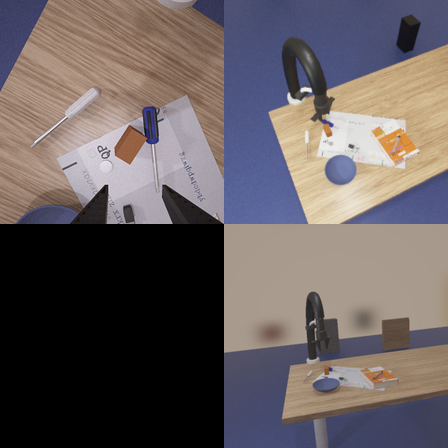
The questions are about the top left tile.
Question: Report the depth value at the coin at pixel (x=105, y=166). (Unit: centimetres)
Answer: 26 centimetres

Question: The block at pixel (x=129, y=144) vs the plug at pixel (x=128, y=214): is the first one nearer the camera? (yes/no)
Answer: Yes

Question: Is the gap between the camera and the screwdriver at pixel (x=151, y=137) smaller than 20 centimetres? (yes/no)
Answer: No

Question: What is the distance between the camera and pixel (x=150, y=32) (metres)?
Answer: 0.25 metres

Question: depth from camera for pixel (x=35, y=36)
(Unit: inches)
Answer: 10 inches

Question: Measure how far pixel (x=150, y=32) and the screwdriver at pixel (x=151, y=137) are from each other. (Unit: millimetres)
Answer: 168 millimetres

